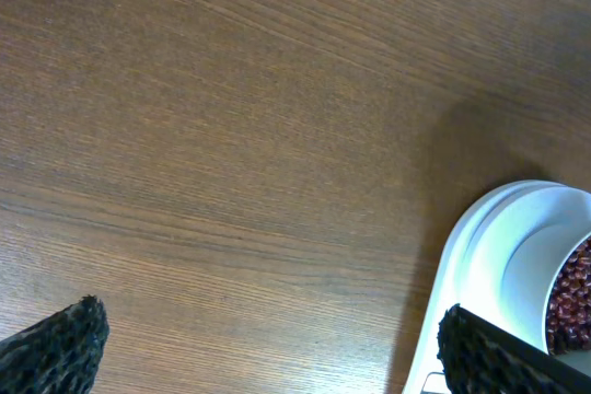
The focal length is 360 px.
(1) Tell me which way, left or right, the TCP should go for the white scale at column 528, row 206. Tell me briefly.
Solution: right
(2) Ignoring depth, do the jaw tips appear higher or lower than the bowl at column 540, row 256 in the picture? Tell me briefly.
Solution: The jaw tips are lower in the picture.
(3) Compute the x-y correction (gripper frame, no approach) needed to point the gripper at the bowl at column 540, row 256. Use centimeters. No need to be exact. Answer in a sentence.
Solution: The gripper should go 17 centimetres to the right and 6 centimetres down.
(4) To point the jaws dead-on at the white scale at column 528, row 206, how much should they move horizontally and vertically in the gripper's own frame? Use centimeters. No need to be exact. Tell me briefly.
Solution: Move 18 centimetres to the right and 4 centimetres down.
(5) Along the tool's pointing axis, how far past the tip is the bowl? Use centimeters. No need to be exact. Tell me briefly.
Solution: Estimated 12 centimetres.
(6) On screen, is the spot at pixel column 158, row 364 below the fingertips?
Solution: Yes.
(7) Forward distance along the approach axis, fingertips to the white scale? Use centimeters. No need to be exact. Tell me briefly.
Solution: 15 centimetres forward.
